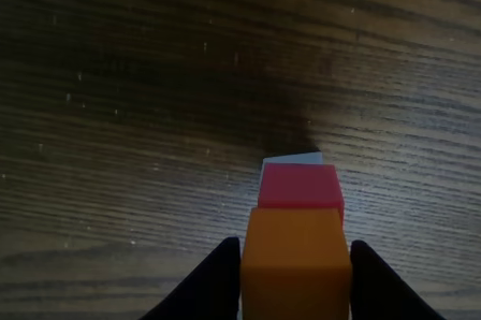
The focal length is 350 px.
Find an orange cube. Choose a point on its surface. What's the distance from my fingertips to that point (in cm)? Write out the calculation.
Where the fingertips would meet: pixel (291, 260), depth ≈ 9.7 cm
Orange cube: pixel (295, 266), depth ≈ 7.9 cm
Forward = object depth − fingertip depth = 7.9 − 9.7 = -1.8 cm
Right of the fingertips ≈ 0.1 cm
Down from the fingertips ≈ -0.5 cm
Straight-line distance = √(forward² + right² + down²) = √((-1.8)² + 0.1² + (-0.5)²) = 1.9 cm
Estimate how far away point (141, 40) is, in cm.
13.9
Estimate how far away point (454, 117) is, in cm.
14.9
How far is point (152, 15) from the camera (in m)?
0.136
